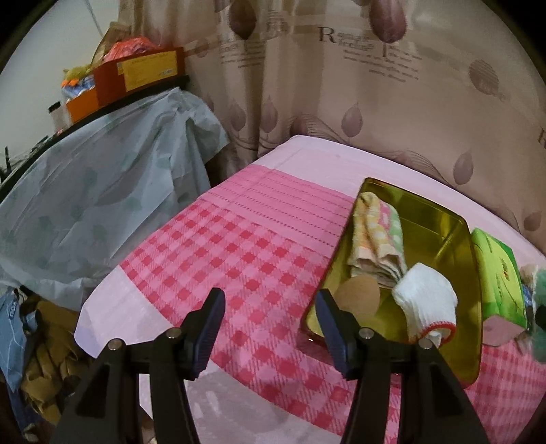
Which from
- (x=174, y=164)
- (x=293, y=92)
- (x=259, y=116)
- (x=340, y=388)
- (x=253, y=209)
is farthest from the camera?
(x=174, y=164)

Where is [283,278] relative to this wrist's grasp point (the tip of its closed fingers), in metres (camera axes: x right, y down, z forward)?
(0.015, 0.011, 0.084)

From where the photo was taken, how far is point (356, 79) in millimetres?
330

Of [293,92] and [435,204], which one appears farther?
[293,92]

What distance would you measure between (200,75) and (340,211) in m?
0.666

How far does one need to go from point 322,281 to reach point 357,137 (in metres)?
0.412

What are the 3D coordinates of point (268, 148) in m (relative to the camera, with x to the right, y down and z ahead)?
(-0.002, -0.217, 0.497)

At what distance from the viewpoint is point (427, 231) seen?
25.0cm

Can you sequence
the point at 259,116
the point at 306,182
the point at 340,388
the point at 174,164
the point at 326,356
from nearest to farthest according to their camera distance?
1. the point at 340,388
2. the point at 326,356
3. the point at 306,182
4. the point at 259,116
5. the point at 174,164

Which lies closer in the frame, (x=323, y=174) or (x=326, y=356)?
(x=326, y=356)

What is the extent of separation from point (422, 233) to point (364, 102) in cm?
30.7

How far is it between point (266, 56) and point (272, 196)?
0.317 meters

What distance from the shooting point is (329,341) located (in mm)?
87

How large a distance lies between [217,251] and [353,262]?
0.501ft

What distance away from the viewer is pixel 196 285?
0.687ft

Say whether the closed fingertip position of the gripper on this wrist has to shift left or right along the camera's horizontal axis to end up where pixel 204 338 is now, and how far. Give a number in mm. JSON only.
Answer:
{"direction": "left", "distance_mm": 27}

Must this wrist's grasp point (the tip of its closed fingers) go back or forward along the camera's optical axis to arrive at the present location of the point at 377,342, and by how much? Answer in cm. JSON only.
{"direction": "back", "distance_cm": 6.4}

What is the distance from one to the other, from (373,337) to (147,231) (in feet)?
2.319

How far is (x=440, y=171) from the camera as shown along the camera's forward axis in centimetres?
33.2

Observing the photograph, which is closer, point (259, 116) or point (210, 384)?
point (210, 384)

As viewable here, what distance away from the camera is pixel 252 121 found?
0.478 metres

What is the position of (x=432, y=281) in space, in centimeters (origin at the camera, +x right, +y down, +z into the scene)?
(15.6, 4.5, 15.2)

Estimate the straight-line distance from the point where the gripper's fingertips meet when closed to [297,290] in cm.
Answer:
8.3

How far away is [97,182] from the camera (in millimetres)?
450

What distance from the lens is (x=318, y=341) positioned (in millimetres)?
127

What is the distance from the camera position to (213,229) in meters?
0.267

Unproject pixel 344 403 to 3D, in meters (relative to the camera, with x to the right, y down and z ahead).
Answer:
(0.061, 0.138, 0.121)
